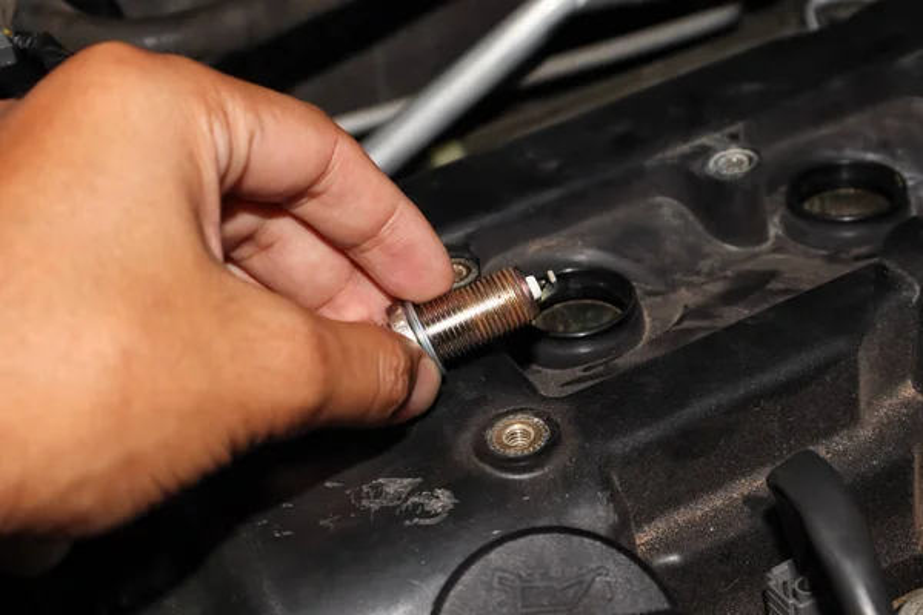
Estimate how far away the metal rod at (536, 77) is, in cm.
65.9
